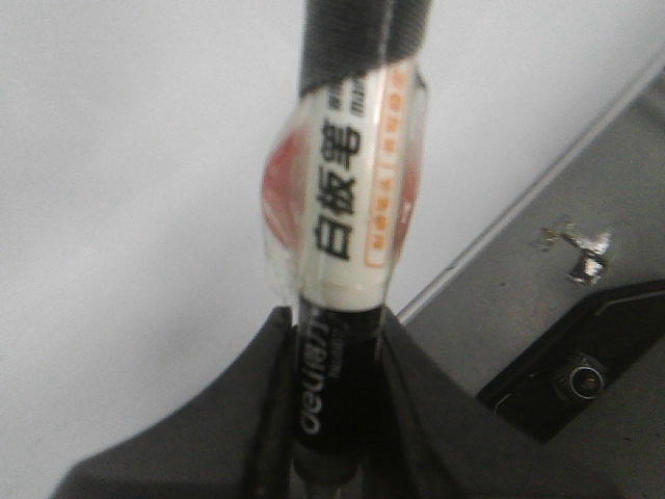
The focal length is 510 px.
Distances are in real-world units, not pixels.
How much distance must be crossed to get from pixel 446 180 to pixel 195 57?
0.187 metres

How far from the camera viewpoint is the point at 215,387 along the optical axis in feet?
0.270

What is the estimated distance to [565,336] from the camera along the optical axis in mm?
957

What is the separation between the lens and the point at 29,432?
289 mm

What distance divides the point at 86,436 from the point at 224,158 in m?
0.195

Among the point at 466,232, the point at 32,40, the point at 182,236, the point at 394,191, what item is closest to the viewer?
the point at 394,191

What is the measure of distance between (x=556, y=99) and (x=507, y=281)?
0.761 metres

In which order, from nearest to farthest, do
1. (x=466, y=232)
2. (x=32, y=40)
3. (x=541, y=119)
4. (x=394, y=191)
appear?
(x=394, y=191) → (x=32, y=40) → (x=541, y=119) → (x=466, y=232)

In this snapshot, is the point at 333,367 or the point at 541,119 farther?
the point at 541,119

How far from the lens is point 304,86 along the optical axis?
83mm

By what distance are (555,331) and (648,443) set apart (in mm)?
363

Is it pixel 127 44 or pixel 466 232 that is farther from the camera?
pixel 466 232

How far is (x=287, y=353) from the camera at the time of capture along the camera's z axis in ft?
0.327

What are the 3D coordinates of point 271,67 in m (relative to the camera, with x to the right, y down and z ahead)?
(-0.030, -0.077, 0.247)

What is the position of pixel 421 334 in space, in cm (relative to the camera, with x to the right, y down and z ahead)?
(18.6, 22.8, 107.9)

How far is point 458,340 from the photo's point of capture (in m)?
1.062

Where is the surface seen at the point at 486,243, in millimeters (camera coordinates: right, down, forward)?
(121, 14, 403)

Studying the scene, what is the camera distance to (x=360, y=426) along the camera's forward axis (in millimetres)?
101

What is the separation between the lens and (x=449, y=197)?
0.358 metres

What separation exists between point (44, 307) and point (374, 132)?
0.234 m

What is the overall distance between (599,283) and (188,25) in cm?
102.2

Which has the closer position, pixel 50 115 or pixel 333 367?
pixel 333 367

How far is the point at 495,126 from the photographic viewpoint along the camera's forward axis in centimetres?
34.2
